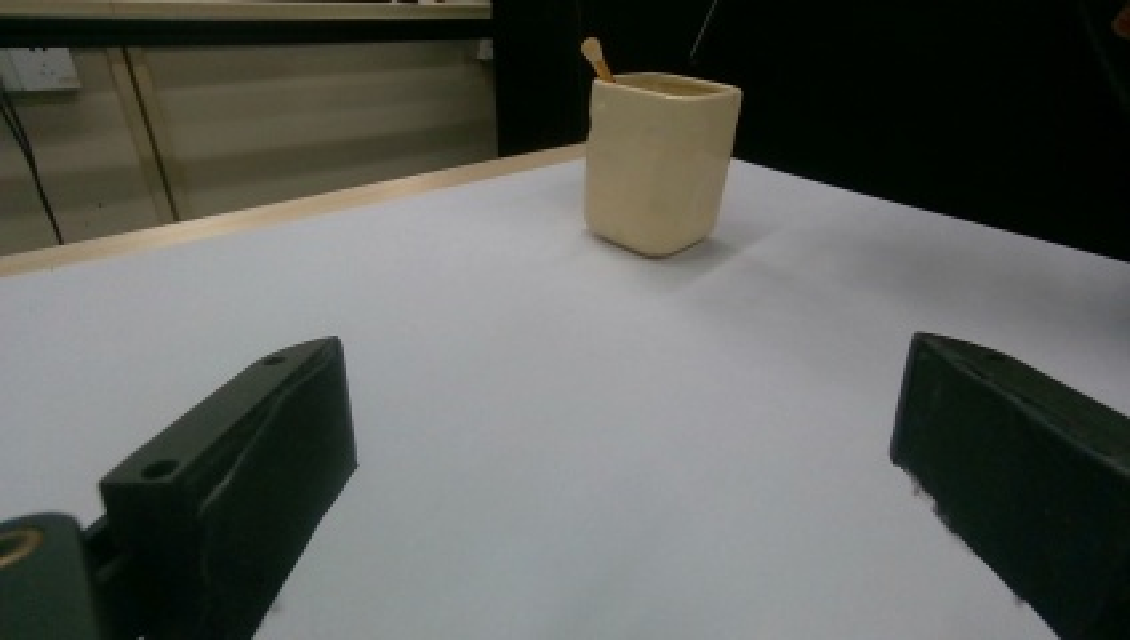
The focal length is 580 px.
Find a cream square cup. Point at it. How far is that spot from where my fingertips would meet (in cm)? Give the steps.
Where the fingertips would meet: pixel (618, 353), depth: about 11.2 cm
Cream square cup: pixel (662, 113), depth: about 35.3 cm
Ahead = object depth - fingertip depth = 35.3 - 11.2 = 24.1 cm
Right of the fingertips: about 5.0 cm
Down from the fingertips: about -13.3 cm
Straight-line distance = sqrt(ahead^2 + right^2 + down^2) = sqrt(24.1^2 + 5.0^2 + (-13.3)^2) = 28.0 cm
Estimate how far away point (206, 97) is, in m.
1.267
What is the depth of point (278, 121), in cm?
139.4
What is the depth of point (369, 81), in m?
1.514
